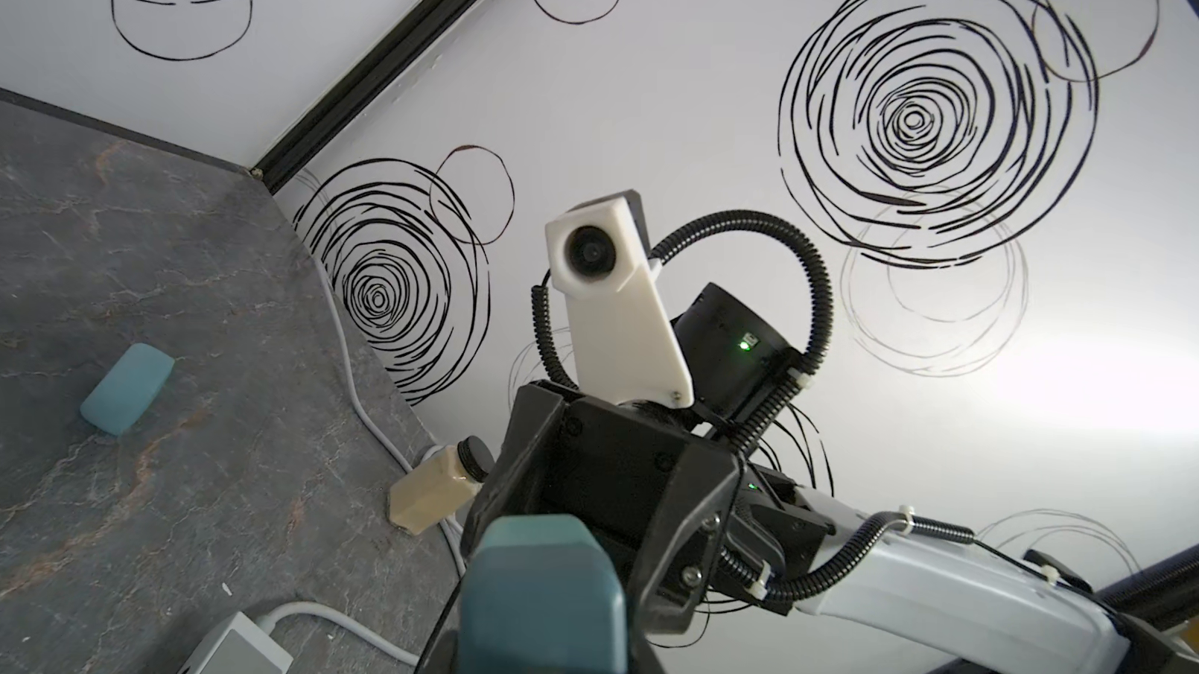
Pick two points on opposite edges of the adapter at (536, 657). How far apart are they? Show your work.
True size ≈ 2.5 cm
Opposite edges: (455, 660), (628, 654)
Size in pixels = √((628 - 455)² + (660 - 654)²) = 173 px
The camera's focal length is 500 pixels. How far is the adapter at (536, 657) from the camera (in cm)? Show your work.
Distance = focal length × true size / size in pixels = 500 × 2.5 / 173 = 7.2 cm
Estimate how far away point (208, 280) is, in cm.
46.1
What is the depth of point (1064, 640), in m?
0.294
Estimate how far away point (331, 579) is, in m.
0.390
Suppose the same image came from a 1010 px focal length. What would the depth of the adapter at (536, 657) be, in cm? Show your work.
Distance = focal length × true size / size in pixels = 1010 × 2.5 / 173 = 14.6 cm
